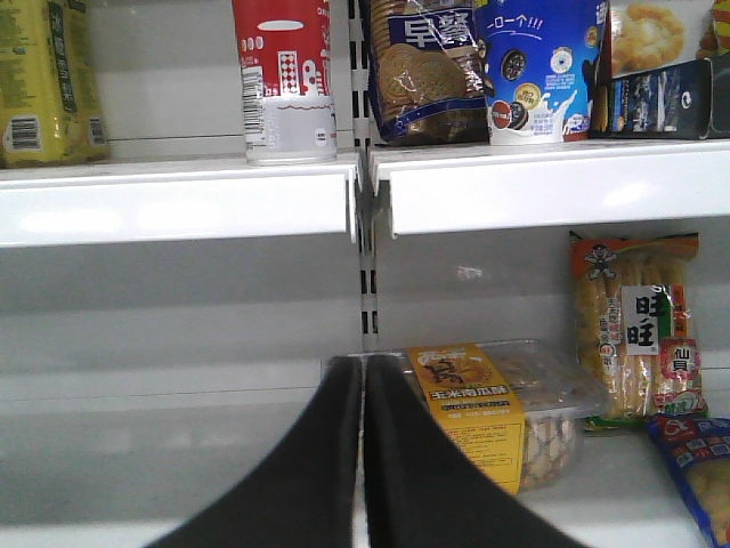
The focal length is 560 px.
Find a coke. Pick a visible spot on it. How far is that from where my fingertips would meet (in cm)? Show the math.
Where the fingertips would meet: pixel (364, 397), depth ≈ 12.0 cm
Coke: pixel (285, 80), depth ≈ 31.1 cm
Forward = object depth - fingertip depth = 31.1 - 12.0 = 19.1 cm
Right of the fingertips ≈ -4.4 cm
Down from the fingertips ≈ -12.8 cm
Straight-line distance = √(forward² + right² + down²) = √(19.1² + (-4.4)² + (-12.8)²) = 23.4 cm
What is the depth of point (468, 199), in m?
0.273
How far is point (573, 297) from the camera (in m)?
0.640
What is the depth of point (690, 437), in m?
0.526
